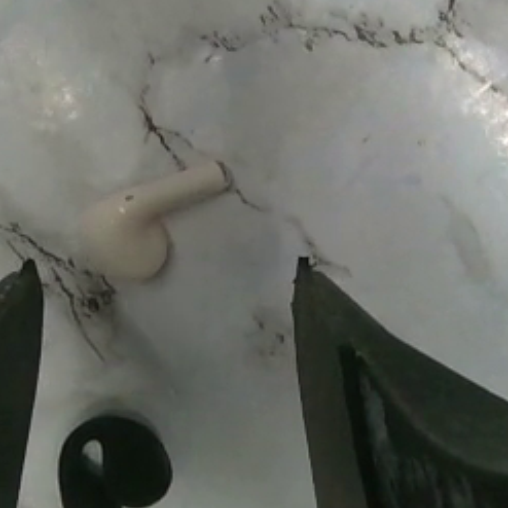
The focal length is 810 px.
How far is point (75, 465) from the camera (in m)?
0.18
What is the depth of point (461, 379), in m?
0.09
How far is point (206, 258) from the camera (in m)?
0.17
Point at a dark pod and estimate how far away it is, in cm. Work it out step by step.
Pixel: (114, 467)
Edges: (62, 495), (159, 440)
Span in the image = sqrt((159 - 62)^2 + (495 - 440)^2) = 112 px
Actual span: about 2.4 cm
Depth = focal length * actual span / span in the image = 810 * 2.4 / 112 = 17.4 cm
